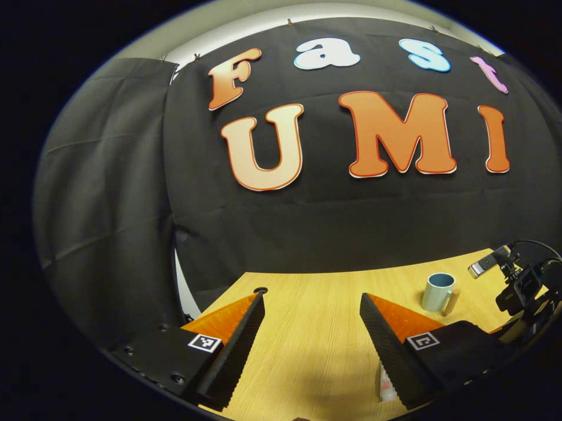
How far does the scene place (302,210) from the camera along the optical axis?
0.62 m

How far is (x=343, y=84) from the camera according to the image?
0.48 meters

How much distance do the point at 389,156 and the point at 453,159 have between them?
0.25 m

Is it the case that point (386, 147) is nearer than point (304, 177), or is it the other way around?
point (386, 147)

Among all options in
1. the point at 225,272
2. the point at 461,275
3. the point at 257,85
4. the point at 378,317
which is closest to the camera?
the point at 378,317

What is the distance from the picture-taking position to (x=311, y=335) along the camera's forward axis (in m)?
0.33

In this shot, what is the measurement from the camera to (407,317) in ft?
0.26

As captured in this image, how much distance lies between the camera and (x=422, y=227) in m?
0.49

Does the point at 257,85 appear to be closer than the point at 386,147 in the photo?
No

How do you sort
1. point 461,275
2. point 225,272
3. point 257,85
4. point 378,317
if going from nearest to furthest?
point 378,317 → point 461,275 → point 257,85 → point 225,272

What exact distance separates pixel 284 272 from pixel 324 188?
15.88 inches

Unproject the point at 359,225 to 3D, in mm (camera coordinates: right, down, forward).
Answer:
(255, 58, 567)

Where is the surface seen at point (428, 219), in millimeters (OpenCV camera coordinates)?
(493, 34, 479)

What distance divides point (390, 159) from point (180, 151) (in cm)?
81.7

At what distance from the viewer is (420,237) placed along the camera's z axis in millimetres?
501

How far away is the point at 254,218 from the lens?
2.270 ft

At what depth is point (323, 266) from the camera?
641 millimetres

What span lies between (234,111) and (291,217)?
1.759 feet

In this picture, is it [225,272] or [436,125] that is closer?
[436,125]

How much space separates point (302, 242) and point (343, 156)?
1.180 ft

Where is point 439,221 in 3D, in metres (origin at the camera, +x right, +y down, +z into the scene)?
(0.537, 0.042, 0.464)

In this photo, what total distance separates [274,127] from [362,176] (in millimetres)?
358

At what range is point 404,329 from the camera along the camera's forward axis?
2.61 inches
